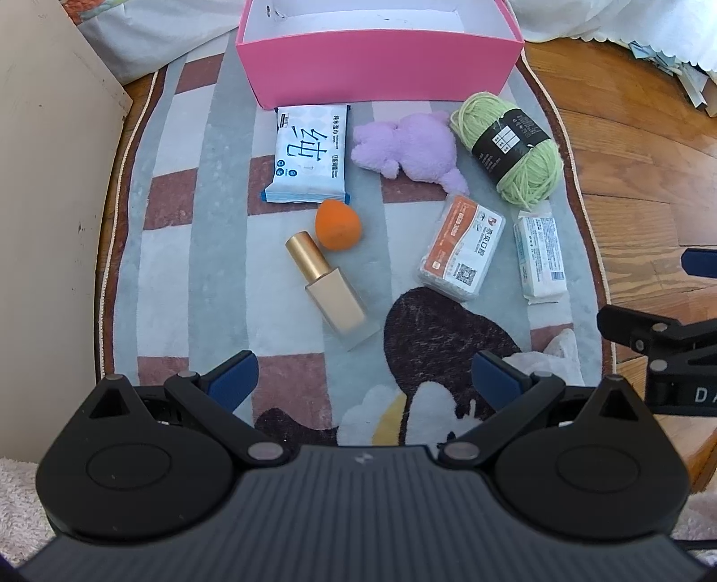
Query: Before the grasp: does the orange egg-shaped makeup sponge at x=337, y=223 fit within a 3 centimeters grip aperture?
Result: No.
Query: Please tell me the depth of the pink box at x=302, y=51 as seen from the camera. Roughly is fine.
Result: 26 centimeters.
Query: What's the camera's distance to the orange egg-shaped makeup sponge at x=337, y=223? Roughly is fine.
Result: 29 centimeters.
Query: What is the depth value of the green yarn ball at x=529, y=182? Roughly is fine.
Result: 27 centimeters.
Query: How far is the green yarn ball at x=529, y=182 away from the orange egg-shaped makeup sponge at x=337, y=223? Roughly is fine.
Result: 18 centimeters.
